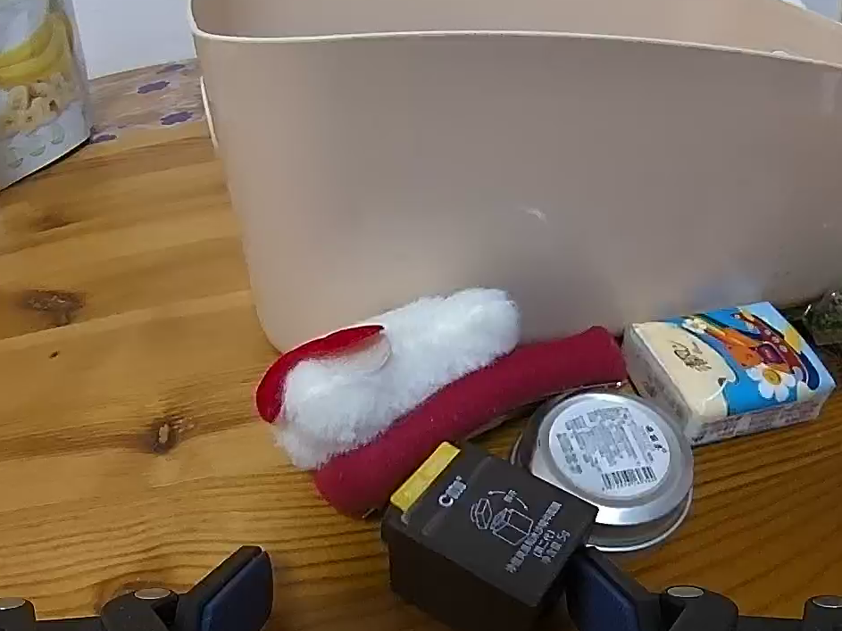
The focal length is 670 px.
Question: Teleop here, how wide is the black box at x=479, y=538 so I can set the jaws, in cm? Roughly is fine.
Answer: It measures about 4 centimetres.

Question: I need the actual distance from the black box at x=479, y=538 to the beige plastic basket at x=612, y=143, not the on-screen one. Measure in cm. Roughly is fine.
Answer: It's about 11 centimetres.

